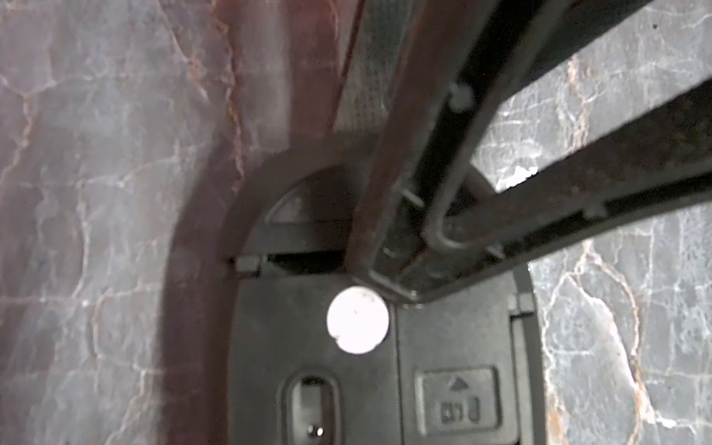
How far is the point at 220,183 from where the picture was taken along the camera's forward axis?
0.353 feet

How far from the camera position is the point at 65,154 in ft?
0.34

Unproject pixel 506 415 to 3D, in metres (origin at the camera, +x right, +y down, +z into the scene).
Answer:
(0.025, 0.030, 0.076)

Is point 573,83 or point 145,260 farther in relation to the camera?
point 573,83

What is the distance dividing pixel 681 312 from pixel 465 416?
0.270 ft

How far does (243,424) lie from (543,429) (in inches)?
1.94

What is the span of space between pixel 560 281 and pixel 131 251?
0.327ft

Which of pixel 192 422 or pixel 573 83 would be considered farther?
pixel 573 83

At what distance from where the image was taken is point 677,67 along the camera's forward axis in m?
0.13

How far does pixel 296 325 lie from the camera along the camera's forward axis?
7.5 cm

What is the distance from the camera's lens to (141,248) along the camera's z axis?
0.10 metres

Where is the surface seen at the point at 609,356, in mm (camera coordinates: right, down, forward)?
(64, 32, 115)

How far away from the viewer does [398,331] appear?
0.248 ft

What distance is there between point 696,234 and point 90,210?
150mm

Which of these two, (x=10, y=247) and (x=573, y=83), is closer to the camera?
(x=10, y=247)

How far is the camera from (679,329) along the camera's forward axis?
0.392 ft

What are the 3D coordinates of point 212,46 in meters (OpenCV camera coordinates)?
(-0.032, -0.037, 0.112)

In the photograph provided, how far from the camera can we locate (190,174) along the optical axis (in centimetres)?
10.7

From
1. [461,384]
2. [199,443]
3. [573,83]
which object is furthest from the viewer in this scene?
[573,83]

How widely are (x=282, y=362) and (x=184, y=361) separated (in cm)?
3.7

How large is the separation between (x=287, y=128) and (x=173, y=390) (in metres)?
0.06

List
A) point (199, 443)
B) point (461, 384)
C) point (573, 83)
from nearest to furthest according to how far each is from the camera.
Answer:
point (461, 384), point (199, 443), point (573, 83)

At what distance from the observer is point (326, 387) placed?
7.5 centimetres
